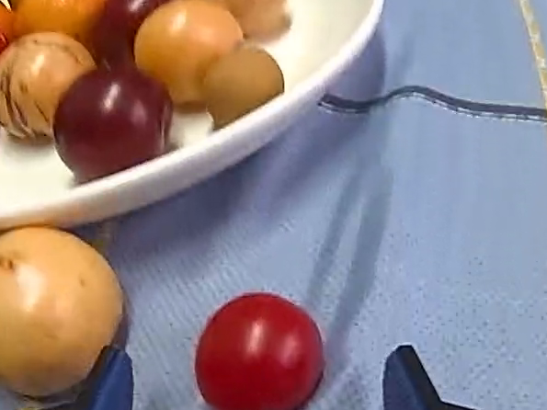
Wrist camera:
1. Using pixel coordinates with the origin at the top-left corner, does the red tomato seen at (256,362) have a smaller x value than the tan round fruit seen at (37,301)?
no
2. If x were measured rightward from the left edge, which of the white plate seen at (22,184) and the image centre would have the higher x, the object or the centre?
the centre
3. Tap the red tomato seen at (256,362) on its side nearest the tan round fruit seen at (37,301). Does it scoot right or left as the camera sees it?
right
